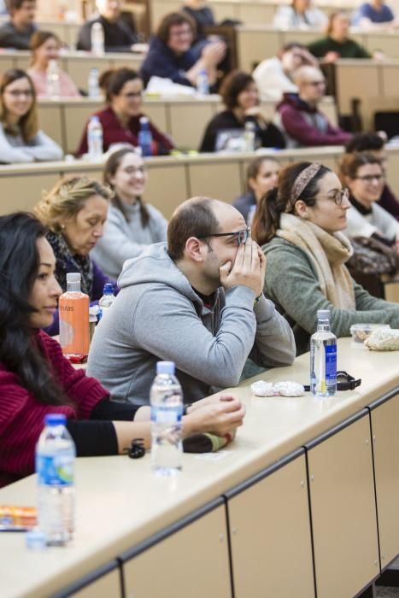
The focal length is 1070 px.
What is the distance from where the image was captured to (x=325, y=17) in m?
11.6

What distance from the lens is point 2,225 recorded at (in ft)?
7.06

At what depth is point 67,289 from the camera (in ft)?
11.8

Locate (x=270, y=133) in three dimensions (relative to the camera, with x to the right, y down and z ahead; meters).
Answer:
(0.51, -1.19, 7.72)

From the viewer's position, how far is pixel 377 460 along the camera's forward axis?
269 cm

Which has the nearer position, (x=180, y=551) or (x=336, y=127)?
(x=180, y=551)

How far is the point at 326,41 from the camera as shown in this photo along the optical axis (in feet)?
33.8

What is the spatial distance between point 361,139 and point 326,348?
12.6 ft

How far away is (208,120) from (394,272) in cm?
330

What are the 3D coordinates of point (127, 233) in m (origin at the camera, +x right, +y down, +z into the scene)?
(-0.37, -0.34, 5.51)

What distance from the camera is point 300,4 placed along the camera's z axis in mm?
11180

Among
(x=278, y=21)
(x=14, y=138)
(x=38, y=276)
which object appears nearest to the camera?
(x=38, y=276)

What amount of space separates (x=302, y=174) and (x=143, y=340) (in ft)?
4.28

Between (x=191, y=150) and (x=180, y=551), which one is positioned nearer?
(x=180, y=551)

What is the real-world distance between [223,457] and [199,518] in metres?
0.23

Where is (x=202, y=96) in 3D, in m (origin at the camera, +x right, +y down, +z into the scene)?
(0.02, -1.57, 8.29)

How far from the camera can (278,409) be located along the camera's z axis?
96.9 inches

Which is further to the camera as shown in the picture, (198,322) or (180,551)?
(198,322)

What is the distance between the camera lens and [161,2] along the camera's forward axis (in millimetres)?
10797

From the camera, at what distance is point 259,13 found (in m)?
11.8

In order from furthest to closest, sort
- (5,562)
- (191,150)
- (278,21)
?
(278,21) → (191,150) → (5,562)

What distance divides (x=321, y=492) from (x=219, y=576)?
0.49 m

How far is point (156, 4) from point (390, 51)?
2.60 meters
